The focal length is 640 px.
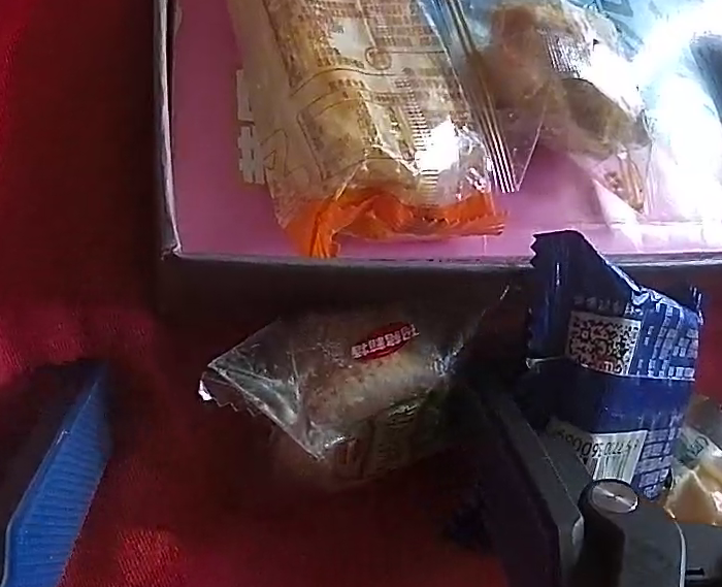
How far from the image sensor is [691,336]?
0.127 metres

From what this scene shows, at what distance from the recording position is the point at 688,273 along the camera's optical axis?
0.453 feet

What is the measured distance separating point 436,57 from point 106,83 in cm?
7.3

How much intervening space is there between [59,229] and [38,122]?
24 mm

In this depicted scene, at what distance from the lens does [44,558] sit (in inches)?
2.95

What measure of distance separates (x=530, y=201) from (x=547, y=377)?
61 mm

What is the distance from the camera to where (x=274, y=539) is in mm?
118

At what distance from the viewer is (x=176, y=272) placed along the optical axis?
0.097 m

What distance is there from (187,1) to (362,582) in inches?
5.38

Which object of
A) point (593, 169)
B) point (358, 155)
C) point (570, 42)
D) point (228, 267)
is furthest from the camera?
point (593, 169)

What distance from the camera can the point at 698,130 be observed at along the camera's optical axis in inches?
7.74

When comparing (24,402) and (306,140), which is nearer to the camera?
(24,402)

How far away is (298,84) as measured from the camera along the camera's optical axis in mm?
121

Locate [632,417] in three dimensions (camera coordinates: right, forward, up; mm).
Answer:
(52, 112, -25)

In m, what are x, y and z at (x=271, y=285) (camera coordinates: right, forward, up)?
(-0.015, 0.105, 0.001)

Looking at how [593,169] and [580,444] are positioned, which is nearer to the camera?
[580,444]

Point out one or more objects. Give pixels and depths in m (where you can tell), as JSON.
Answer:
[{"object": "blue packet", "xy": [614, 377], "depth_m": 0.104}, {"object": "clear bread pack", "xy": [356, 397]}, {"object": "orange-ended cracker pack", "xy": [340, 57], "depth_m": 0.121}, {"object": "shallow grey box", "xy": [167, 77], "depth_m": 0.105}]

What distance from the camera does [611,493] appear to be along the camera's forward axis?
81 mm
